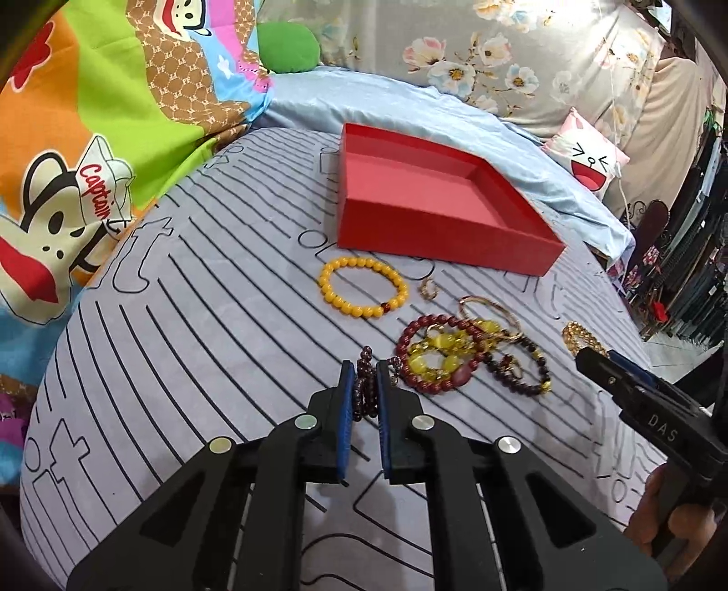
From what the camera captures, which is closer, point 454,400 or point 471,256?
point 454,400

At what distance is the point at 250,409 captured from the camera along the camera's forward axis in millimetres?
136

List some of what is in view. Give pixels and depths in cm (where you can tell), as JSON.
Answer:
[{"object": "purple bracelet", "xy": [366, 391]}, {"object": "striped bed", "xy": [191, 327], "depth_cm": 15.6}]

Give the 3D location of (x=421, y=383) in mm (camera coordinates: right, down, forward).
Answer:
(36, 55, 165)

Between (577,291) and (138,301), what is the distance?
0.464m

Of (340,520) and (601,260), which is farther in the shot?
(601,260)

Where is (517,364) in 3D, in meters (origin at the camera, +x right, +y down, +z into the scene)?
(0.123, 0.056, 0.196)

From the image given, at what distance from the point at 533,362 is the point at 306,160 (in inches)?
14.07

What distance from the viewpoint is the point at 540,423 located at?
6.43 inches

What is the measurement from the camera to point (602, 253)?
58.0cm

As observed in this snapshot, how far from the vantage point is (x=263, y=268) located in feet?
0.663

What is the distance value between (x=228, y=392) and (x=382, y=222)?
0.541 ft

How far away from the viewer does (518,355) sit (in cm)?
20.3

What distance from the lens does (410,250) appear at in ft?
0.789

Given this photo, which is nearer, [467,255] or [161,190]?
[467,255]

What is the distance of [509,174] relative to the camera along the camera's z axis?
1.797ft

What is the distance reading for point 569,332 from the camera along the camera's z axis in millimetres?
169

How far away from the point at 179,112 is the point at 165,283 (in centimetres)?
32.7
